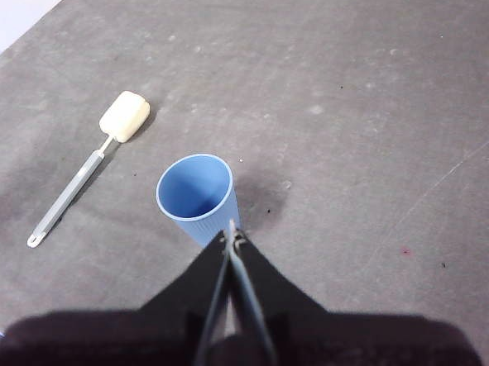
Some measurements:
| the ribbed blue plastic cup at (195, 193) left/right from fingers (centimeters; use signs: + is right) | -4.1 |
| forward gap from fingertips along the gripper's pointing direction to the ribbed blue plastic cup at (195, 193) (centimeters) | 28.5 |
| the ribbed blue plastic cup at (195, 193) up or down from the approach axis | down |
